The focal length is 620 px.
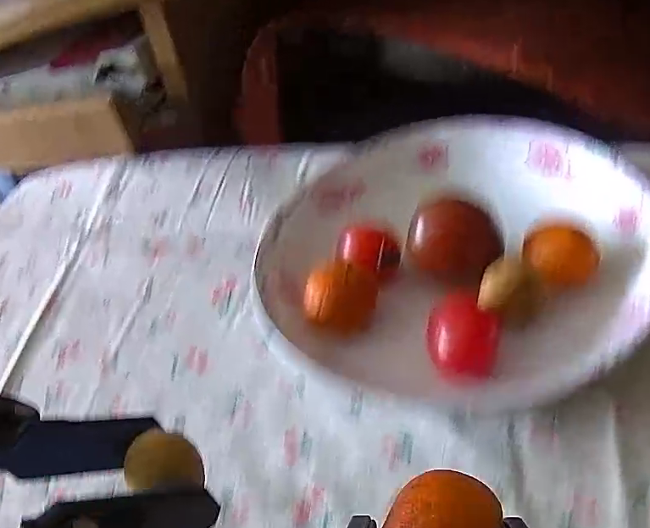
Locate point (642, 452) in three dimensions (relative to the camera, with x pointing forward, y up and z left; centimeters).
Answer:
(20.1, -6.7, -11.5)

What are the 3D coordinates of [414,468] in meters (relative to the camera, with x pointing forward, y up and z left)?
(0.222, -0.075, -0.033)

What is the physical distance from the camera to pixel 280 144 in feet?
1.51

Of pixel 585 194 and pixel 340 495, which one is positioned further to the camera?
pixel 585 194

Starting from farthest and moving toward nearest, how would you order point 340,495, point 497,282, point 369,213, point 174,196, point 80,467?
point 174,196 > point 369,213 > point 497,282 > point 340,495 > point 80,467

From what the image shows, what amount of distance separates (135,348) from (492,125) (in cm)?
21.7

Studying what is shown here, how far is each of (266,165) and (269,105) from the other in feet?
0.29

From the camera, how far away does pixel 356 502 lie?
21.8 centimetres

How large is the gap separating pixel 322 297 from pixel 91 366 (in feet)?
0.43

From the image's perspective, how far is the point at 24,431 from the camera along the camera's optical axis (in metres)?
0.17

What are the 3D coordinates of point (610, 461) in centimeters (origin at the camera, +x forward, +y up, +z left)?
(20.2, -7.0, -10.3)

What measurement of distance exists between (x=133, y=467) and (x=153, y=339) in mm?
140

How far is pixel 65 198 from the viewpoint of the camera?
42.9cm

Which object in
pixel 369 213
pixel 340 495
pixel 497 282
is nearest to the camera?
pixel 340 495

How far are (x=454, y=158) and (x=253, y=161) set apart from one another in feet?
0.43

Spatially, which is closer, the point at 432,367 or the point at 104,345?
the point at 432,367

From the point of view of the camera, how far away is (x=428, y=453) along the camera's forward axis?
0.23 meters

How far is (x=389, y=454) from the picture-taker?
0.23m

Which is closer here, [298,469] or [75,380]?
[298,469]

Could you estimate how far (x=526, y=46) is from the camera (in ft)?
1.21

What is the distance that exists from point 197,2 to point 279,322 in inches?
11.35

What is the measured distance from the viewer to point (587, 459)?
0.20 metres

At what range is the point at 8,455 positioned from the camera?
169 mm
